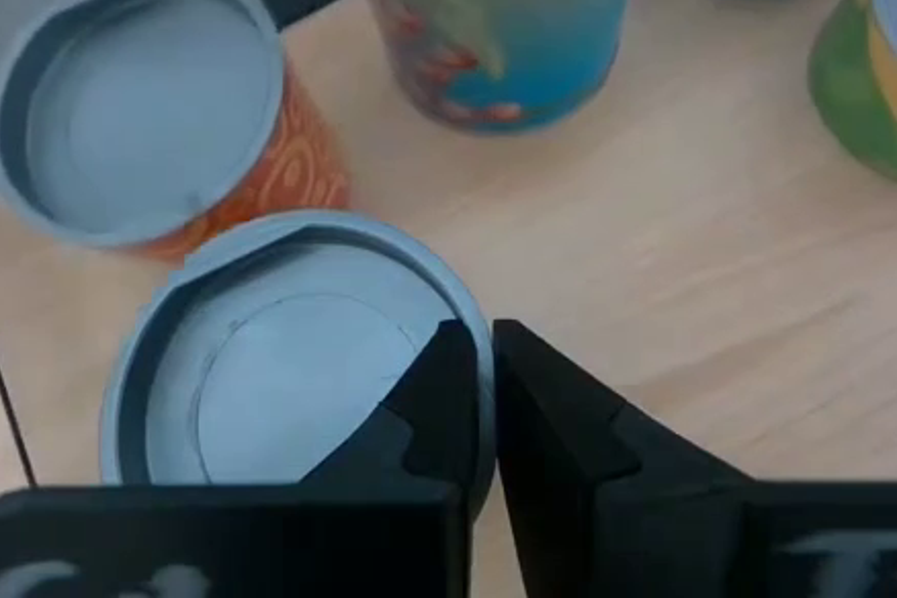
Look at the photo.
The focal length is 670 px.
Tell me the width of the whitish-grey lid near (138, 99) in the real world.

2.5in

